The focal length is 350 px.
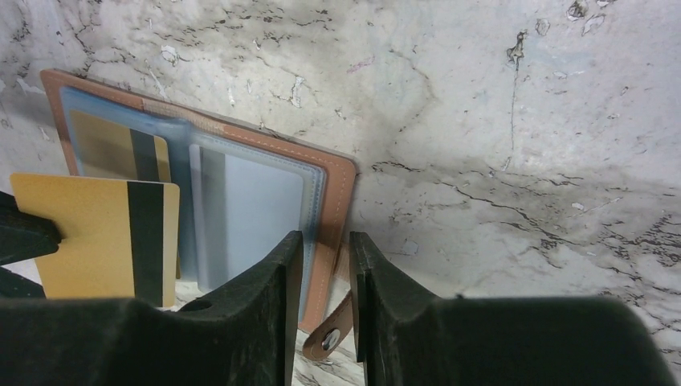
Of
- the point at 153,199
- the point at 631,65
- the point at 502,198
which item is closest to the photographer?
the point at 631,65

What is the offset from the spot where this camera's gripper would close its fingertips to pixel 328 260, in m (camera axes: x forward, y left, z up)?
(0.011, 0.000, -0.011)

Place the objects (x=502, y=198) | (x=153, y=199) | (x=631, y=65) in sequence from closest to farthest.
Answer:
(x=631, y=65), (x=502, y=198), (x=153, y=199)

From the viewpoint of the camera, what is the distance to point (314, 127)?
0.139 m

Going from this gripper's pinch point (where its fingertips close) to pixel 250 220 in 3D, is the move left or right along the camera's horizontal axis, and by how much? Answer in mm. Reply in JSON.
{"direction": "left", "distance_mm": 37}

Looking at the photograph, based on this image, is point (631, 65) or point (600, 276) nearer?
point (631, 65)

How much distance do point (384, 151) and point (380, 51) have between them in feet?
0.118

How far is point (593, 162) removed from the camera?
0.369 feet

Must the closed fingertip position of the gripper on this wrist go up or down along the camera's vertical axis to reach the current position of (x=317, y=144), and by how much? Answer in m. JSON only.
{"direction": "up", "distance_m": 0.039}

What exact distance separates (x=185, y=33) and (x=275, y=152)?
58 millimetres

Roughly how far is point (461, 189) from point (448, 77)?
41mm

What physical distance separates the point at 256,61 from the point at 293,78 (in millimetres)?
16

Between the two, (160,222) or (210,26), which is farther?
(160,222)

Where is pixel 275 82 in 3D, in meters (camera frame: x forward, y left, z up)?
(0.135, 0.026, 0.044)

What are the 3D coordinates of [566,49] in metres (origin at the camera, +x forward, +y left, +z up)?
(0.101, -0.066, 0.043)

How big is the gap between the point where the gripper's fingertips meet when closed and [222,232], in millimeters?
56

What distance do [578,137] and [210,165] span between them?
5.61 inches

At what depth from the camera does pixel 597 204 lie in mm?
118

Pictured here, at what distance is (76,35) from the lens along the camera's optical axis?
0.508 ft

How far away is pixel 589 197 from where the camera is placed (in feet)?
0.386

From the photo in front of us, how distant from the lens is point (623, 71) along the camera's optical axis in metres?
0.099

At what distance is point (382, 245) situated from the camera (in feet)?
0.506

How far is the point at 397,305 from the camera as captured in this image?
7.2 centimetres

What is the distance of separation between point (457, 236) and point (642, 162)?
6.4 centimetres

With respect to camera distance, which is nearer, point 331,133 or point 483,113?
point 483,113

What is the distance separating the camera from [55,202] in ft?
0.439

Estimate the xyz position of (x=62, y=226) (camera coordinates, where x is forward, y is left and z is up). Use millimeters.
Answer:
(139, 114, -12)
